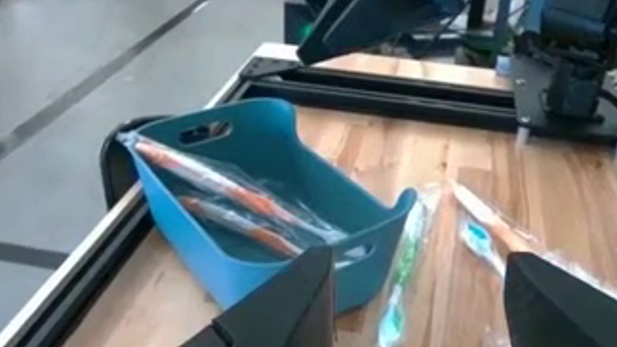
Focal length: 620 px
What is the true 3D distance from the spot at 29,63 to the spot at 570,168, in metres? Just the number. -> 3.013
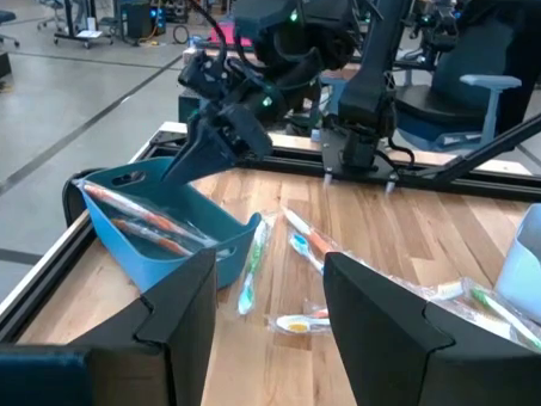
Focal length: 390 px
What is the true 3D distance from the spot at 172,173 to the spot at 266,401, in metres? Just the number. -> 0.232
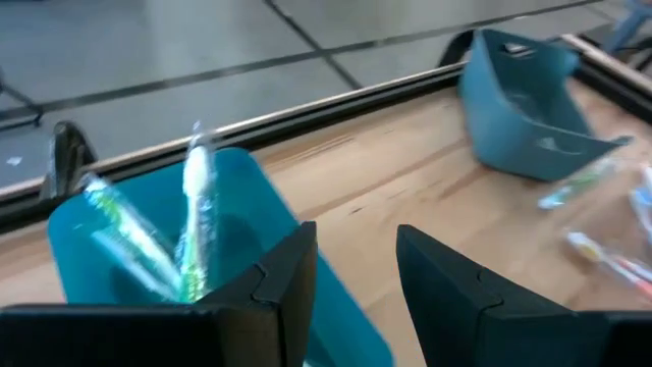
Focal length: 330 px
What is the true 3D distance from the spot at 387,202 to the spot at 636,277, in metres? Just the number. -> 0.250
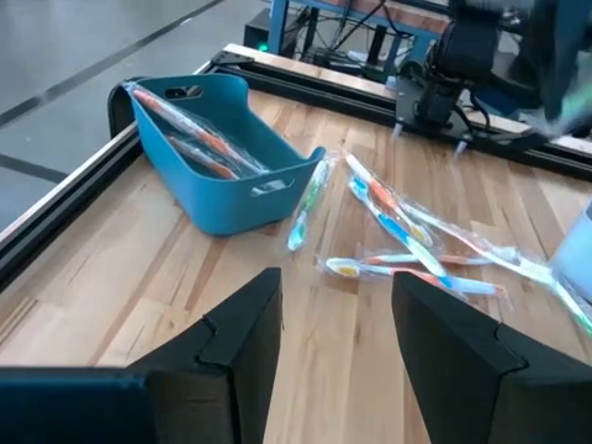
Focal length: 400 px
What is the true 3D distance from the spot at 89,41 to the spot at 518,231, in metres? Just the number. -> 3.242
